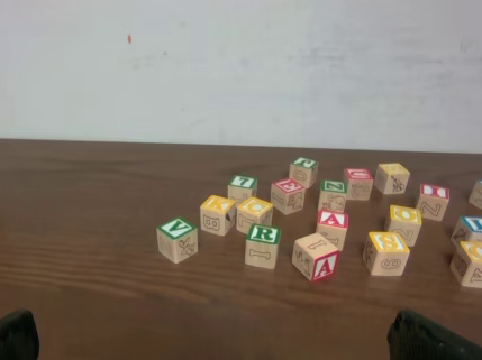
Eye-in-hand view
Horizontally in the photo, is the path from the block at (x=176, y=231) to the cube at (x=316, y=254) to the right or to the left?
Options: right | left
right
Does 10 inches of forward motion overshoot the cube at (x=316, y=254), in terms of where the gripper's fingertips end up?
Options: No | Yes
Yes
